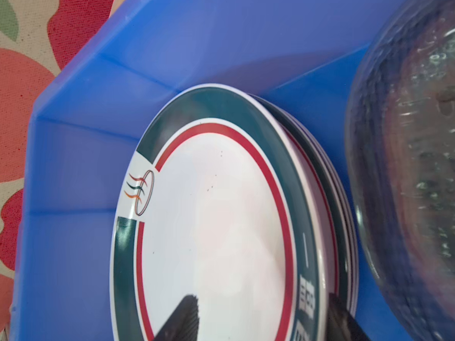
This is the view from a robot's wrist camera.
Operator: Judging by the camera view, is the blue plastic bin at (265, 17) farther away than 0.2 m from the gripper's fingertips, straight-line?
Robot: Nope
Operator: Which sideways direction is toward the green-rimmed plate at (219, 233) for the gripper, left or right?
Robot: left
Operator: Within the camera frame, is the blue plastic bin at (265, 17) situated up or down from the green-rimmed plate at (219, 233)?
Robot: up
